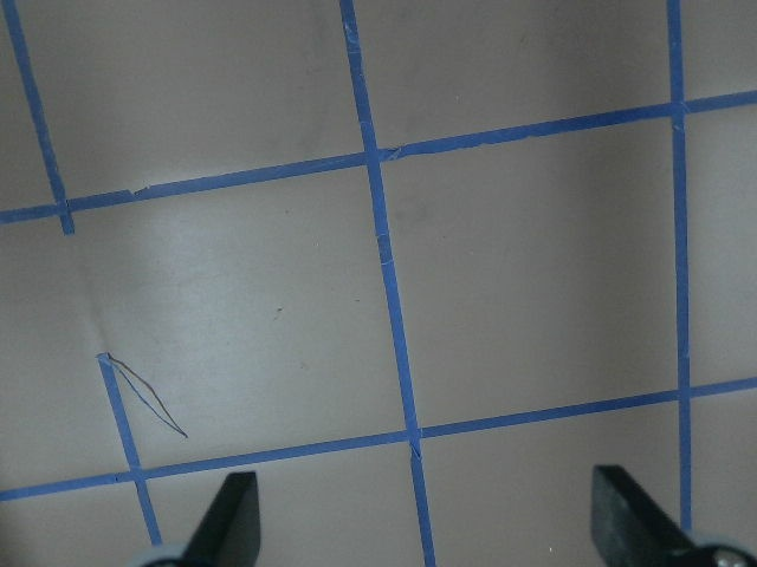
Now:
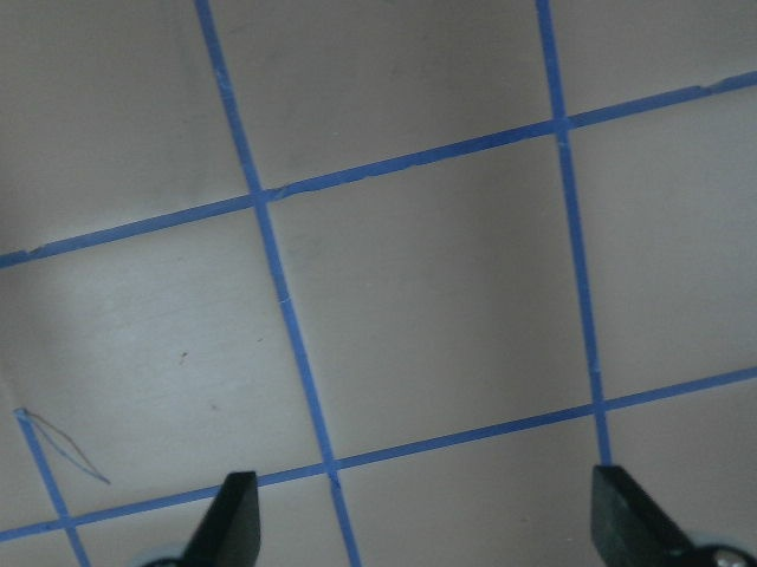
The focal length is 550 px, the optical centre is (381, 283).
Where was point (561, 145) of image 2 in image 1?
[675, 129]
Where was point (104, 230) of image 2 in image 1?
[214, 177]
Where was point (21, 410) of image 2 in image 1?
[106, 355]
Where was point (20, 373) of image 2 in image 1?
[110, 317]
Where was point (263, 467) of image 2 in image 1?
[346, 430]
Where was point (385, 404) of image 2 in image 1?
[473, 375]
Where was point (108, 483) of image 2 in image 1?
[184, 437]
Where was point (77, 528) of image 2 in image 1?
[147, 482]
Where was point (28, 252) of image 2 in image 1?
[133, 192]
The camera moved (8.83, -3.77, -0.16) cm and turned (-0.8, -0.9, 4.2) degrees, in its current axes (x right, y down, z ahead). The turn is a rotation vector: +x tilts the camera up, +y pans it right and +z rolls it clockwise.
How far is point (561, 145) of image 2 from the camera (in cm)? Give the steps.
Same point in image 1: (675, 129)
Lens distortion: small
Without the rotation = (675, 129) rotated by (0.8, 0.9, -4.2) degrees = (675, 98)
Parallax in x = 675 - 561 = 114 px
Pixels from centre = 675 - 381 = 294 px
Depth = (focal length * move right - pixels from centre * move ahead) / parallax = (550 * 8.83 - 294 * (-0.16)) / 114 = (4856.5 - (-47.04)) / 114 = 4903.54 / 114 = 43.0 cm
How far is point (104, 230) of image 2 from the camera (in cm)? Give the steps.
Same point in image 1: (214, 177)
Lens distortion: small
Without the rotation = (214, 177) rotated by (0.8, 0.9, -4.2) degrees = (215, 182)
Parallax in x = 215 - 104 = 111 px
Pixels from centre = 215 - 381 = -166 px
Depth = (focal length * move right - pixels from centre * move ahead) / parallax = (550 * 8.83 - (-166) * (-0.16)) / 111 = (4856.5 - 26.56) / 111 = 4829.94 / 111 = 43.5 cm
